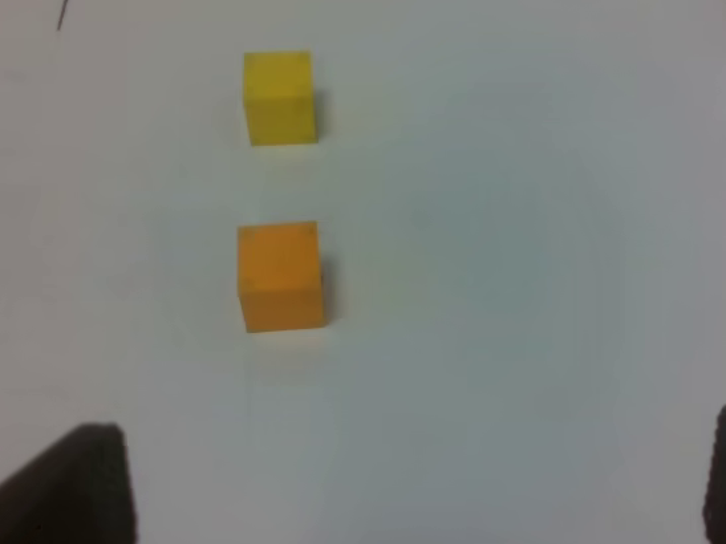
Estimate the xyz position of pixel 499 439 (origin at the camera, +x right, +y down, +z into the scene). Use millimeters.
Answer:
(64, 79, 382)

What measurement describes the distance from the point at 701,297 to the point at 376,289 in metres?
0.175

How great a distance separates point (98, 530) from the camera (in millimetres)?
109

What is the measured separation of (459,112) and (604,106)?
0.315 ft

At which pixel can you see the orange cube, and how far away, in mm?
(279,277), 384 mm

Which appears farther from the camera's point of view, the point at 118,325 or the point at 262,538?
the point at 118,325

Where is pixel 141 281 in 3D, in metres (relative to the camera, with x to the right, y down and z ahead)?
(-0.117, 0.005, 0.434)

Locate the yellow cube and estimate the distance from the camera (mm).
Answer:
(279, 97), 461 mm

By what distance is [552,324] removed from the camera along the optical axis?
0.422 meters

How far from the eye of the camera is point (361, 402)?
1.287 ft

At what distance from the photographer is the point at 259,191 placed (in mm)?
476

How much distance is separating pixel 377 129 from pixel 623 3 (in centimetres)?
23.3

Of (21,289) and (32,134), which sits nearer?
(21,289)

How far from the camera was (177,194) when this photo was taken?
47.3 cm

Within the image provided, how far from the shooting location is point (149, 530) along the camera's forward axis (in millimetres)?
354

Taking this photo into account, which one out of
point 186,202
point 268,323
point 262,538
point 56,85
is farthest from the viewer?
point 56,85

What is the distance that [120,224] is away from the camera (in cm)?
45.9

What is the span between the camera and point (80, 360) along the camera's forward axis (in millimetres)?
405

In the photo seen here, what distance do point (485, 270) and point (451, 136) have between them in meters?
0.107
